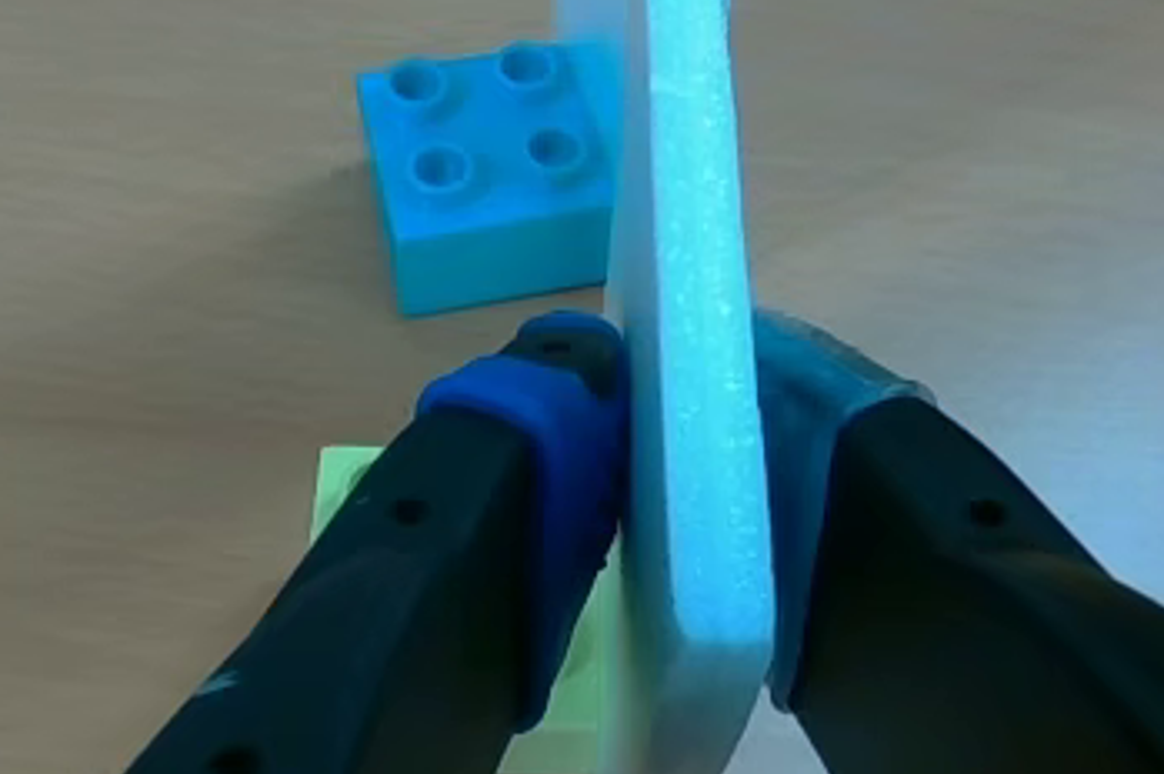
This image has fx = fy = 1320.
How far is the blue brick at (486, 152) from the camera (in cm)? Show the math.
Actual size ≈ 3.4 cm
Endpoints: (470, 56), (512, 296)
Size in pixels = √((512 − 470)² + (296 − 56)²) = 244 px
Distance from the camera = focal length × actual size / size in pixels = 1320 × 3.4 / 244 = 18.4 cm
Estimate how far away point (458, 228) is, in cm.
17.4
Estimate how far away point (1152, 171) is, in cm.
21.4
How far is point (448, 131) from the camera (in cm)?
17.9
